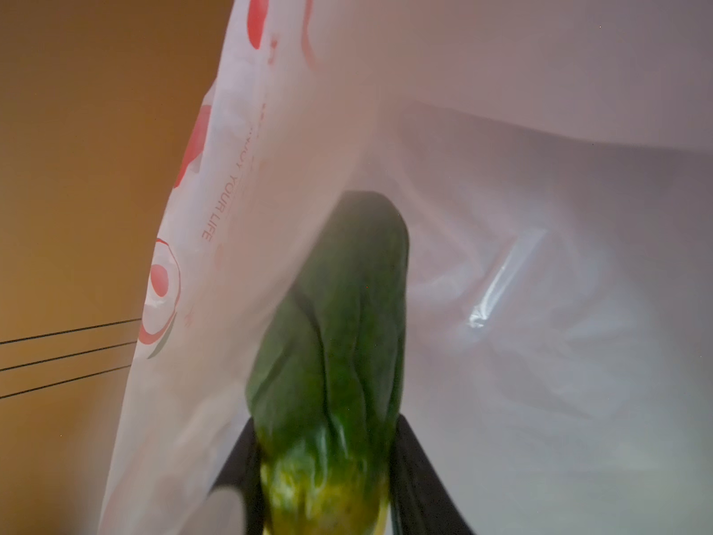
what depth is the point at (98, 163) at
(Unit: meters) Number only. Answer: 0.339
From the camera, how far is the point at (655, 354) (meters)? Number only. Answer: 0.149
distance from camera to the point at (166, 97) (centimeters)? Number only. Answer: 36.2
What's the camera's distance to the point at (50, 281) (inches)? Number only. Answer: 13.6
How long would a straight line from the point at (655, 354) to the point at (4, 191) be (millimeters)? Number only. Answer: 551
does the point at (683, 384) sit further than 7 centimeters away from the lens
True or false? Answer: true
